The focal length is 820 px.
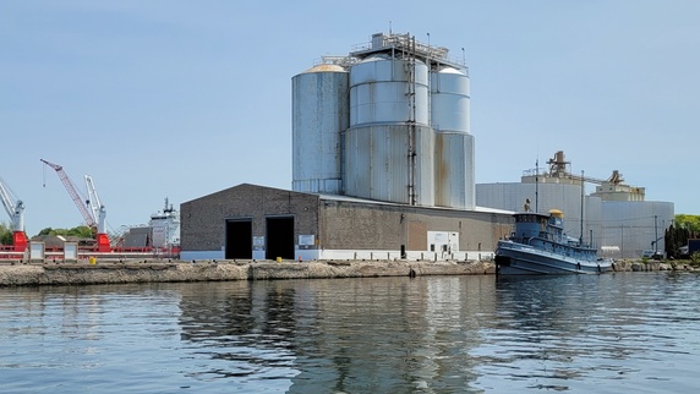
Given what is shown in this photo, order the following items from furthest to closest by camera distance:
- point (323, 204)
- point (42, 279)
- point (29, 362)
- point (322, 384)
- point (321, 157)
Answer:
point (321, 157) > point (323, 204) > point (42, 279) > point (29, 362) > point (322, 384)

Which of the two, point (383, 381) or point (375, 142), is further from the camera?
point (375, 142)

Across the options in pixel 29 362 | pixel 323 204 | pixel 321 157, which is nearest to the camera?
pixel 29 362

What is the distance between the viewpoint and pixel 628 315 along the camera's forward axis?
93.9 ft

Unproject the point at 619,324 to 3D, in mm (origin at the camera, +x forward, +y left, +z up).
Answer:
(24624, -7906, -3785)

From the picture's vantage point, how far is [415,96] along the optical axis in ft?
253

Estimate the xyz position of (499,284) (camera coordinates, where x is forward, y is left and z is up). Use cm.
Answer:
(5466, -983, -580)

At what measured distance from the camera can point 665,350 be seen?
1806cm

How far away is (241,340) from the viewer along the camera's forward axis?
19.1 m

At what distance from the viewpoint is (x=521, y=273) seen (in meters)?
69.9

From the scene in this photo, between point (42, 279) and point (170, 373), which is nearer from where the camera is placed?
point (170, 373)

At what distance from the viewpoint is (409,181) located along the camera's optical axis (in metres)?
75.8

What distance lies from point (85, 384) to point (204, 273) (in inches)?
1584

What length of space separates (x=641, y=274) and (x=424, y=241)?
21331 millimetres

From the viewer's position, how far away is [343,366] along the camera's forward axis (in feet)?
47.6

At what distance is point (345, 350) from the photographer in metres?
16.8

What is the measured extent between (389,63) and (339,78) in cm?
598

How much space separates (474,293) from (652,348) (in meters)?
23.9

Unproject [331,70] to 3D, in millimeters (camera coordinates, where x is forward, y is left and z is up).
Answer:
(80173, 1925, 12283)

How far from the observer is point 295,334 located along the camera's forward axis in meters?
20.2

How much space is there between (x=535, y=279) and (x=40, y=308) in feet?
145

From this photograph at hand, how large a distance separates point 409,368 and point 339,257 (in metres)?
51.1

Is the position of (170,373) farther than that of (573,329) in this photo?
No
